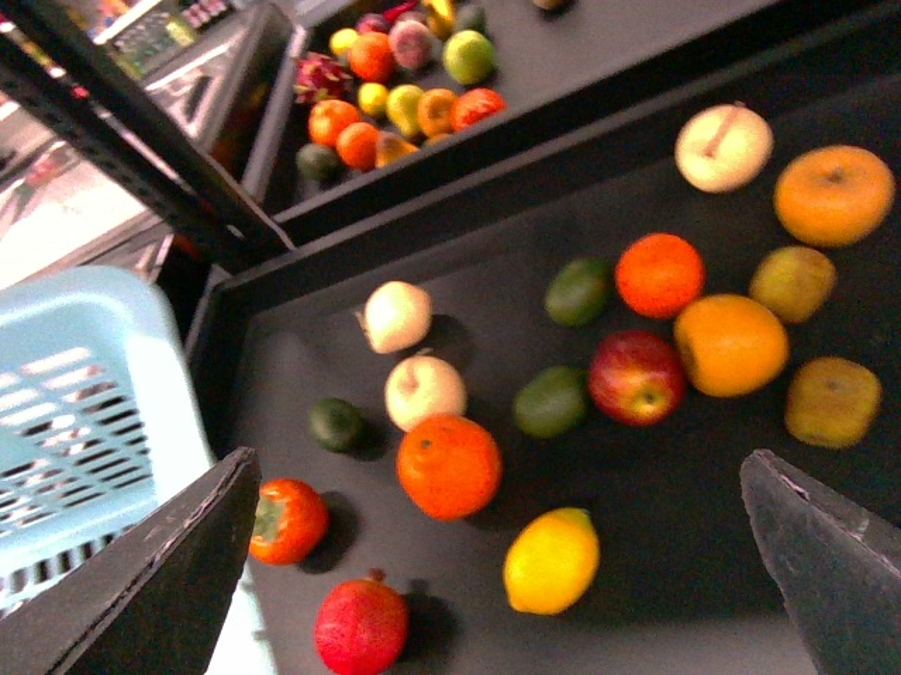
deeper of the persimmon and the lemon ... the persimmon
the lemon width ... 0.074 m
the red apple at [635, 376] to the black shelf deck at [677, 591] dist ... 0.169 m
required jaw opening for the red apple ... 0.080 m
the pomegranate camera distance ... 0.459 m
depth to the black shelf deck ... 0.425 m
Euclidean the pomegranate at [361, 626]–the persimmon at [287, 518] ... 0.154 m
